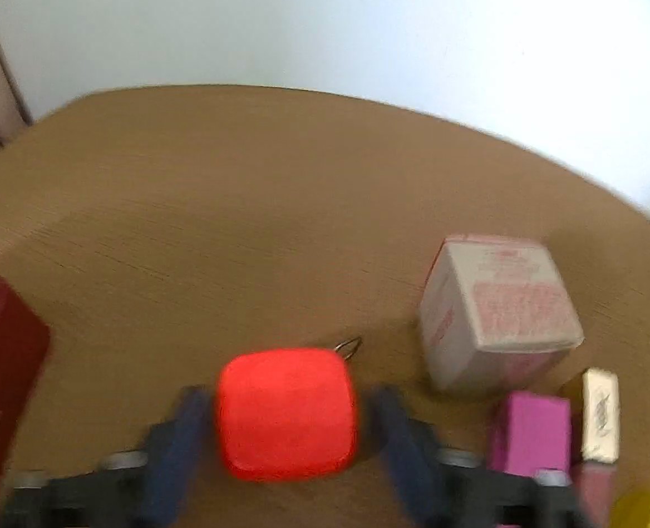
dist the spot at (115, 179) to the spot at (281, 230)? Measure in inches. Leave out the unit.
5.3
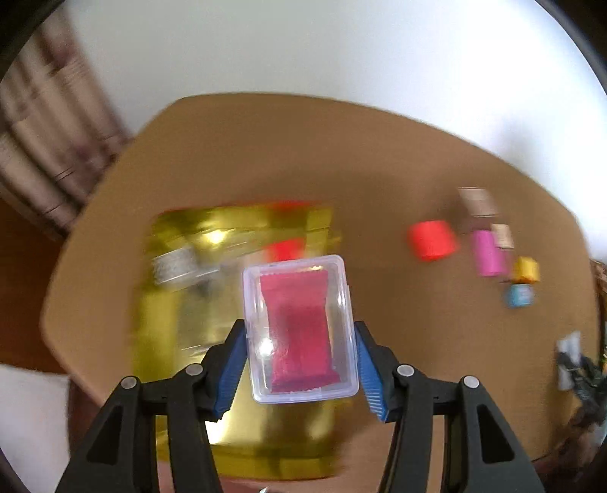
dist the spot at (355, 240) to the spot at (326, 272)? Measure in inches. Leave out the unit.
5.8
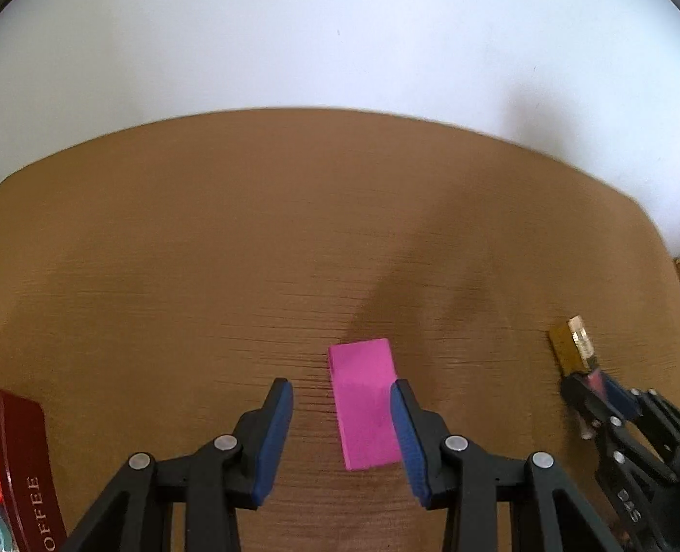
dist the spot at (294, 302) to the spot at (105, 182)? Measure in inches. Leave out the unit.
8.4
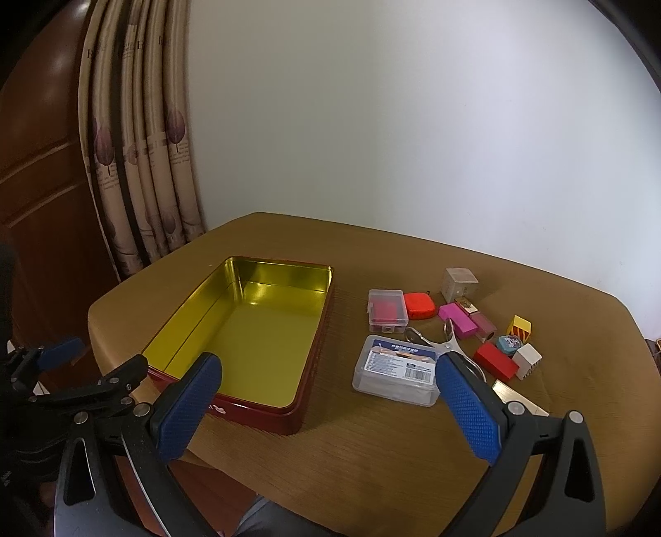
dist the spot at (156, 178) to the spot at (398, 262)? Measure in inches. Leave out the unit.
33.8
